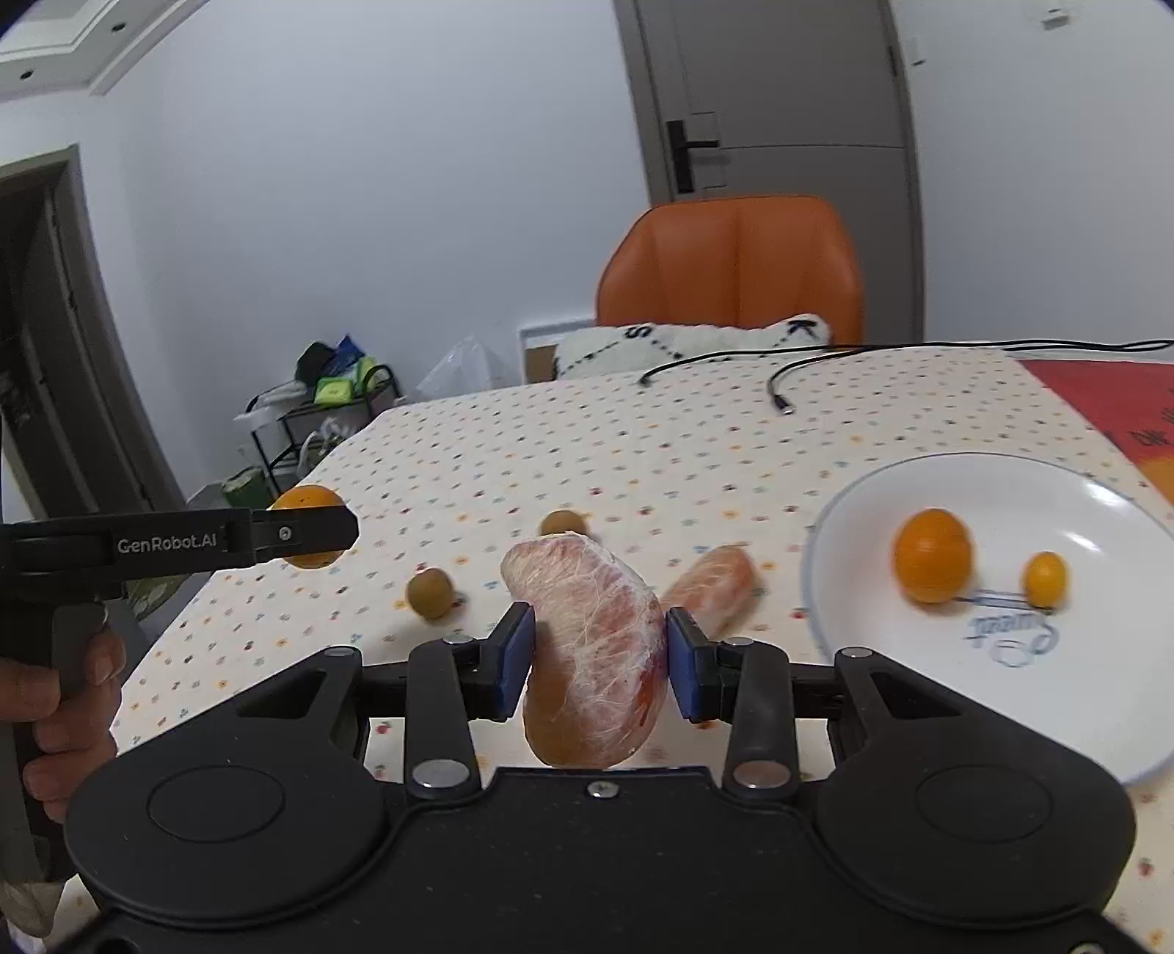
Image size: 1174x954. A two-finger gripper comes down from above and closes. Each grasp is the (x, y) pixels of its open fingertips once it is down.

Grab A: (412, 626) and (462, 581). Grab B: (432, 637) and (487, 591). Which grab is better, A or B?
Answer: A

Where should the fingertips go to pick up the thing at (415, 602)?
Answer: [[395, 621], [473, 582]]

